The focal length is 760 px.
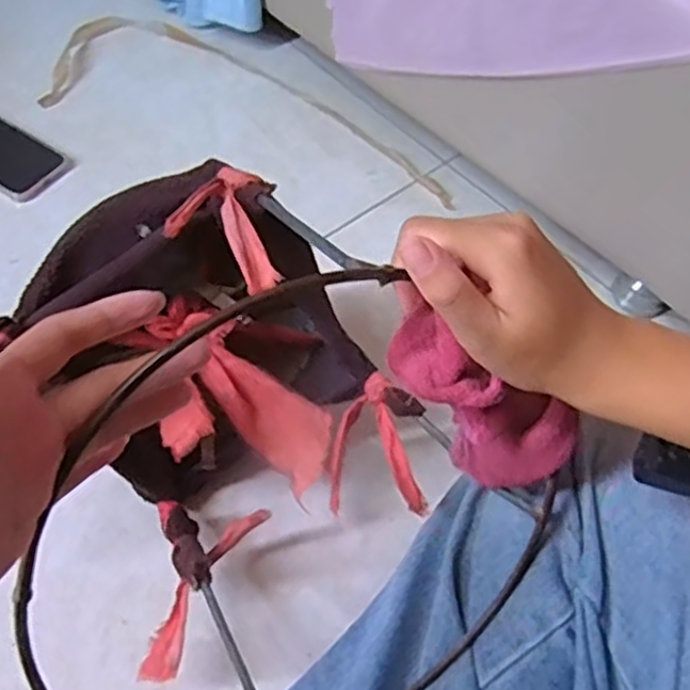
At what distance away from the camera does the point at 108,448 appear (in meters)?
0.32

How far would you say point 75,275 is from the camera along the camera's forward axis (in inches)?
19.80

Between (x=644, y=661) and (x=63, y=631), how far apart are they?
1.245 ft

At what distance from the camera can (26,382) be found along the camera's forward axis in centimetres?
26.4

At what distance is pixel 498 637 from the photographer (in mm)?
457

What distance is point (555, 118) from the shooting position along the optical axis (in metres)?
0.68

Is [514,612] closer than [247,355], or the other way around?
[514,612]

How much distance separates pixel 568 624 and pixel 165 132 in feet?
2.09

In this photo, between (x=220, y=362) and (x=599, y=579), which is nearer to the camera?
(x=599, y=579)

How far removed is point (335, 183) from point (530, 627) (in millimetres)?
513

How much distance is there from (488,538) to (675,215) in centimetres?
34.5

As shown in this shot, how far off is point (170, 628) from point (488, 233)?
1.160ft

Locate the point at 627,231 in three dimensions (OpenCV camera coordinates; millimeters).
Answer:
(258, -104, 703)

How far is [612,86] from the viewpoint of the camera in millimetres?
617

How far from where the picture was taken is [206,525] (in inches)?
23.84

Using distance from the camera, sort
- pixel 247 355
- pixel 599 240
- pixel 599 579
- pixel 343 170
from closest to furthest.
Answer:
pixel 599 579
pixel 247 355
pixel 599 240
pixel 343 170

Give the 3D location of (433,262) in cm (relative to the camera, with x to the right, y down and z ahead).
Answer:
(3.6, -3.3, 30.7)

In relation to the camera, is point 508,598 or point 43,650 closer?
point 508,598

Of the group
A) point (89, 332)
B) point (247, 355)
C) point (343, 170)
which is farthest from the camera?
point (343, 170)

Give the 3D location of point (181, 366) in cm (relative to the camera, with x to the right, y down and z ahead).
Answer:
(-6.7, 0.9, 31.0)

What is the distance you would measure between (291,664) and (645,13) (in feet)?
1.78

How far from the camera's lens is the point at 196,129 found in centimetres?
83.1

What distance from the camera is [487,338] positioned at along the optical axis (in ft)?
1.06
